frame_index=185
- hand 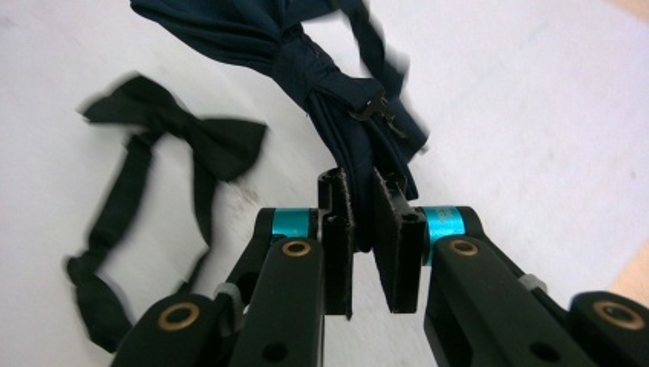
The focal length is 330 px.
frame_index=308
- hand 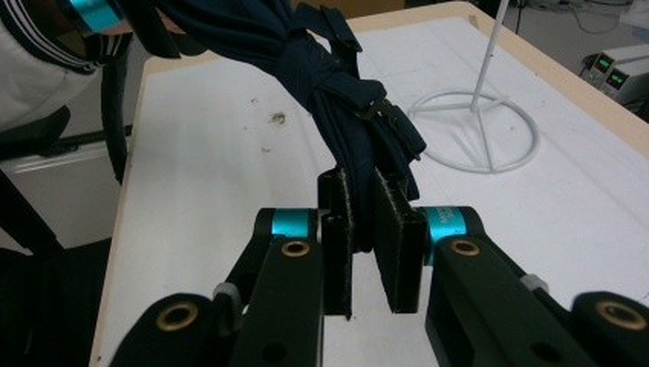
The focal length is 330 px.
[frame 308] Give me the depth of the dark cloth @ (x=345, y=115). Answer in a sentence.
That's 109 mm.
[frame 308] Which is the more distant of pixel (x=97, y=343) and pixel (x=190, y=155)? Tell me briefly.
Pixel (x=190, y=155), by depth.
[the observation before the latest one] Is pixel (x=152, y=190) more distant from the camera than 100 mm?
yep
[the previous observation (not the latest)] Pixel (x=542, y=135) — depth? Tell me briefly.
Around 203 mm.
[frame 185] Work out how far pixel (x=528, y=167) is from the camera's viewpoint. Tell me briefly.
Estimated at 195 mm.
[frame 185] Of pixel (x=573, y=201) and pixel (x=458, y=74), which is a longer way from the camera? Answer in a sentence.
My answer is pixel (x=458, y=74).
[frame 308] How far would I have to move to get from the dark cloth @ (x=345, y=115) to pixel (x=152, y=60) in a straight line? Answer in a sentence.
They're about 525 mm apart.
